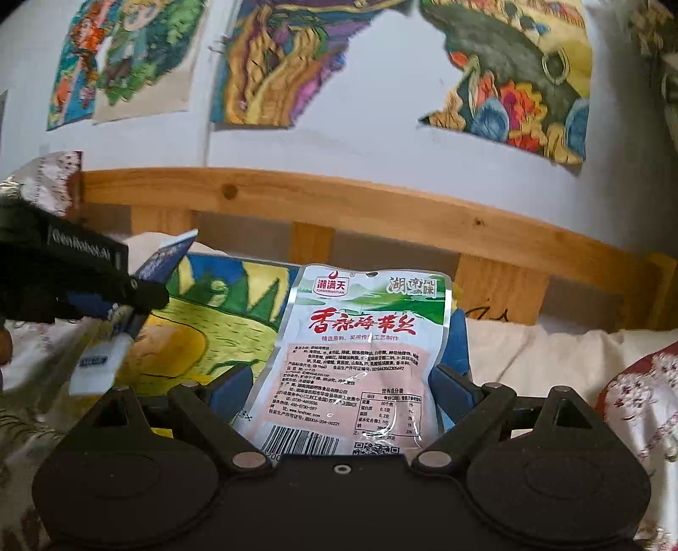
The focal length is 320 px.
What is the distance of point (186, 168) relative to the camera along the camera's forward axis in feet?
1.142

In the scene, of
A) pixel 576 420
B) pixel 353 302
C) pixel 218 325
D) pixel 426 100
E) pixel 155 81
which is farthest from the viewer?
pixel 155 81

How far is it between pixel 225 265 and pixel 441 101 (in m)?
0.327

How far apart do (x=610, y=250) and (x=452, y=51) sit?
31.6 cm

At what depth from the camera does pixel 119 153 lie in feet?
1.363

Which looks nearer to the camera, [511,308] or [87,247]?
[87,247]

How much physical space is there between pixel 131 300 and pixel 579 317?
44.7cm

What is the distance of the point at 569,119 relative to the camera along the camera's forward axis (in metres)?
0.294

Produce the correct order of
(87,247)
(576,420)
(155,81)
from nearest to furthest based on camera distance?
(576,420) → (87,247) → (155,81)

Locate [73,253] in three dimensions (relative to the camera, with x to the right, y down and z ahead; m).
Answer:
(-0.095, -0.014, 0.082)

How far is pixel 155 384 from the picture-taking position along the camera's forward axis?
23.5cm

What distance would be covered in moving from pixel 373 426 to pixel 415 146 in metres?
0.338

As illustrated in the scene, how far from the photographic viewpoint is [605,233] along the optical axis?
0.331 m

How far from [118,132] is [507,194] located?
63.0cm

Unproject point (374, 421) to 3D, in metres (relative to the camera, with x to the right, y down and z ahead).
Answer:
(0.013, 0.052, 0.122)

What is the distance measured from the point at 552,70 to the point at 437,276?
0.377 meters

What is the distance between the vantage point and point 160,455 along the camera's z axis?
0.165ft

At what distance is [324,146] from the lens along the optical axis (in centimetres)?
37.1

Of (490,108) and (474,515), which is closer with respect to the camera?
(474,515)

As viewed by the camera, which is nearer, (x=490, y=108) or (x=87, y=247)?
(x=87, y=247)

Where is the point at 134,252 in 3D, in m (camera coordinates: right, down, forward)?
(-0.264, -0.051, 0.336)

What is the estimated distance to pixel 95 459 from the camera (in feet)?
0.140

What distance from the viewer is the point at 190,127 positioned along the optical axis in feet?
1.265
